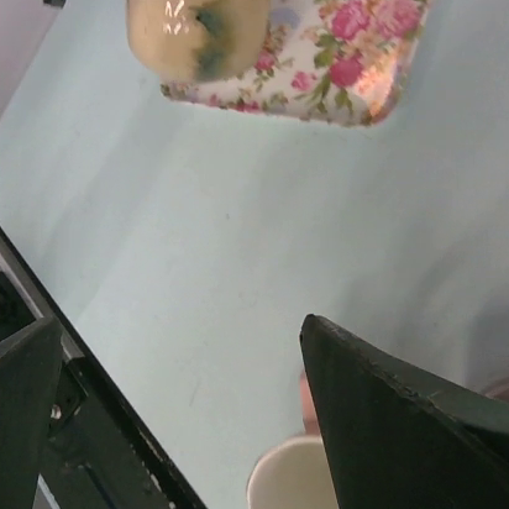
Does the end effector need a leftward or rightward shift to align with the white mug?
Right.
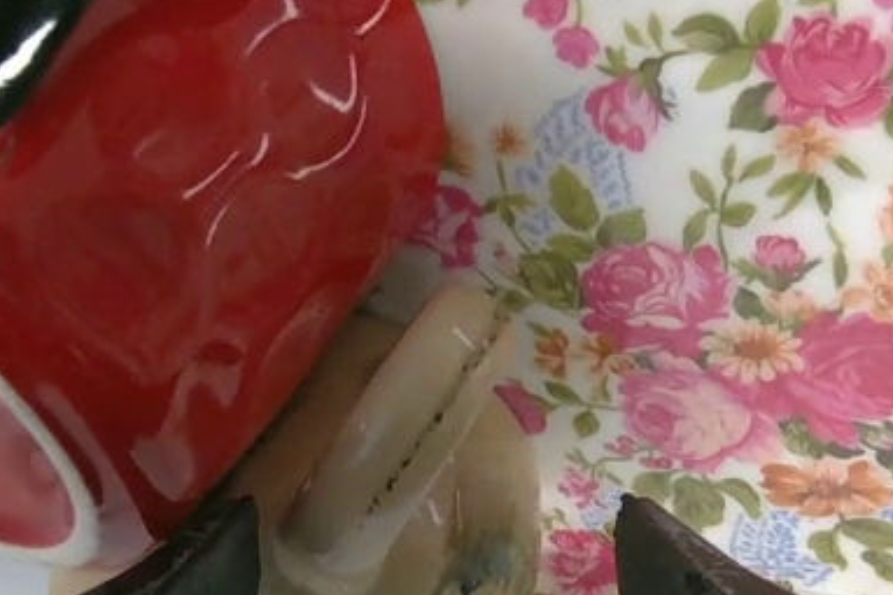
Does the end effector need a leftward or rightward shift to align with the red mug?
Left.
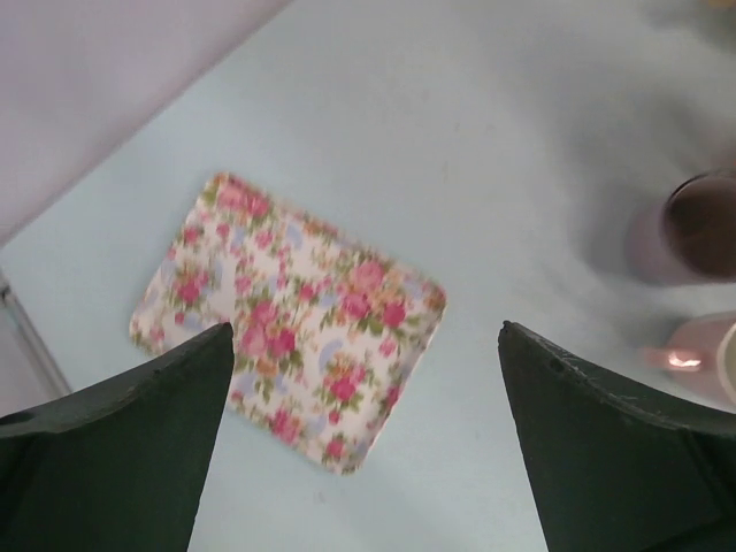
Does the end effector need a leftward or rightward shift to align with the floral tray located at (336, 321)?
Left.
